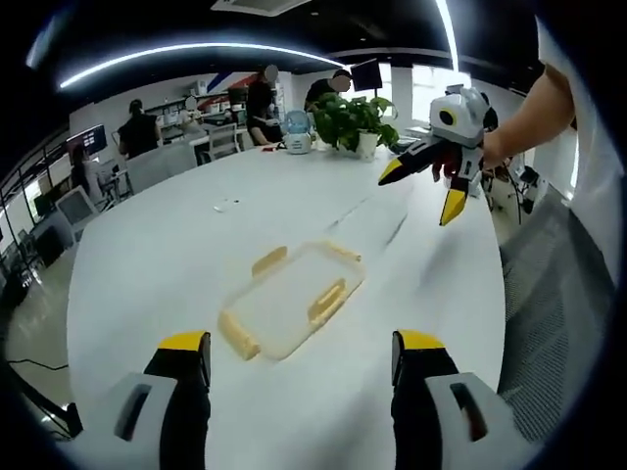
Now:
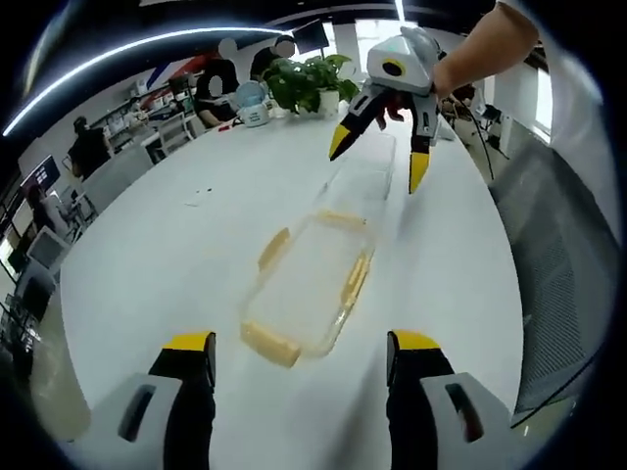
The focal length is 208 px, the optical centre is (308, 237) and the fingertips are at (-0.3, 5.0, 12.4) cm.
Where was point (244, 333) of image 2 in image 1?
[220, 321]
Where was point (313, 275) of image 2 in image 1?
[295, 292]
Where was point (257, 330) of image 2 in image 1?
[230, 321]
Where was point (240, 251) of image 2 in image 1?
[244, 257]
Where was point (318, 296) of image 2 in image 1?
[294, 309]
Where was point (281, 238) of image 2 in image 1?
[279, 254]
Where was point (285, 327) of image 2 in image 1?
[256, 326]
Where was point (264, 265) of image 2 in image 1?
[256, 272]
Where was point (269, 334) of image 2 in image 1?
[238, 327]
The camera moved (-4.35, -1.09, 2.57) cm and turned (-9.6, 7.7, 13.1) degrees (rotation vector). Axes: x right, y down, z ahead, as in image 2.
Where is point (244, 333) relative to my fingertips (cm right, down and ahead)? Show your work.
Same point in image 1: (220, 321)
Lens distortion: large, but it has little effect on this depth
With the camera's turn undone = (220, 321) rotated by (9.6, -7.7, -13.1) degrees = (210, 307)
Disparity in x = 210 - 244 = -34 px
Pixels from centre = 210 - 308 = -98 px
Depth = (focal length · move right - pixels from centre · move ahead) / disparity = (208 · (-4.35) - (-98) · 2.57) / (-34) = (-904.8 - (-251.86)) / (-34) = -652.94 / (-34) = 19.2 cm
Right of the camera ≈ -6.7 cm
Down from the camera ≈ 10.0 cm
From the fingertips = (right, down, depth) - fingertips = (-6.7, 10.0, 19.2) - (-0.3, 5.0, 12.4) = (-6.4, 5.0, 6.8) cm
Between the fingers? no
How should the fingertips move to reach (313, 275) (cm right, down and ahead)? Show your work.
Same point in image 1: (295, 292)
Lens distortion: small
With the camera's turn undone = (295, 292) rotated by (9.6, -7.7, -13.1) degrees = (276, 261)
Disparity in x = 276 - 313 = -37 px
Pixels from centre = 276 - 308 = -32 px
Depth = (focal length · move right - pixels from centre · move ahead) / disparity = (208 · (-4.35) - (-32) · 2.57) / (-37) = (-904.8 - (-82.24)) / (-37) = -822.56 / (-37) = 22.2 cm
Right of the camera ≈ 0.4 cm
Down from the camera ≈ 4.2 cm
From the fingertips = (right, down, depth) - fingertips = (0.4, 4.2, 22.2) - (-0.3, 5.0, 12.4) = (0.7, -0.8, 9.8) cm
Between the fingers? no
